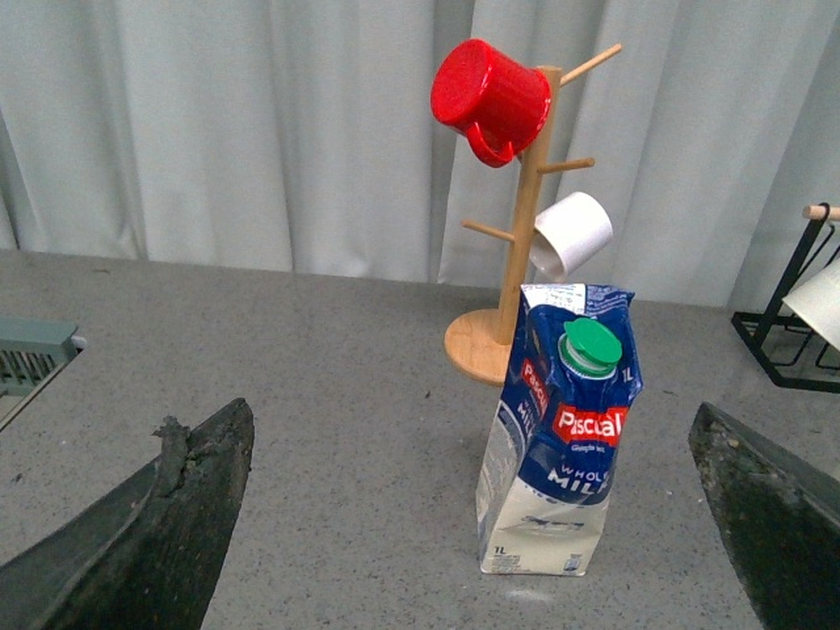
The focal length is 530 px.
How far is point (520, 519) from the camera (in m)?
0.324
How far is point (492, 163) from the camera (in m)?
0.413
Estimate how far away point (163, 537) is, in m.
0.070
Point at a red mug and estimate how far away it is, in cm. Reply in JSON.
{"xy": [488, 97], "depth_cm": 38.7}
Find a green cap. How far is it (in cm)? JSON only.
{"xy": [591, 348], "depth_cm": 27.0}
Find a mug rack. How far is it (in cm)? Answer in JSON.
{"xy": [754, 327], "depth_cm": 65.6}
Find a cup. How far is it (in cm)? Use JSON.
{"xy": [575, 229], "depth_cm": 50.8}
